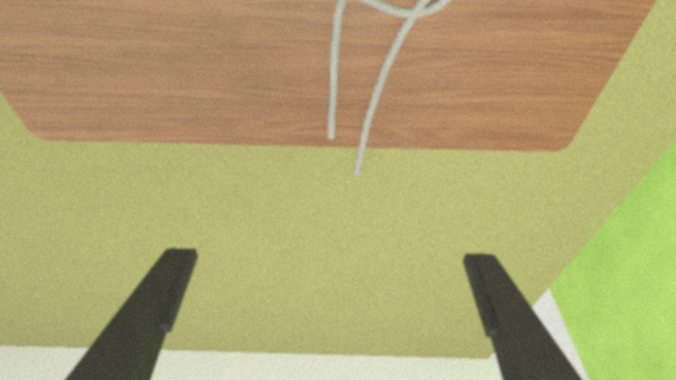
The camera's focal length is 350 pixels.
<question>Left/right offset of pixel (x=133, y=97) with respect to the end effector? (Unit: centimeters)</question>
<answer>Just about 18.2 cm to the left.</answer>
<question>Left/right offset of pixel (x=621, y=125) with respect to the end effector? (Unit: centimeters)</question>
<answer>Just about 26.4 cm to the right.</answer>
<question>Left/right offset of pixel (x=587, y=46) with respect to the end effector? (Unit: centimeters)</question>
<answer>Just about 19.7 cm to the right.</answer>
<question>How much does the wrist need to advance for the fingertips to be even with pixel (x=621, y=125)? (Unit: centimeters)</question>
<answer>20.7 cm forward.</answer>
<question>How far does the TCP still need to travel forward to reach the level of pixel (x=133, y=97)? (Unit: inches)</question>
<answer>Looks like 8.4 in.</answer>
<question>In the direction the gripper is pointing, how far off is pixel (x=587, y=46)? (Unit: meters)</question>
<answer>Pixel (x=587, y=46) is 0.204 m ahead.</answer>
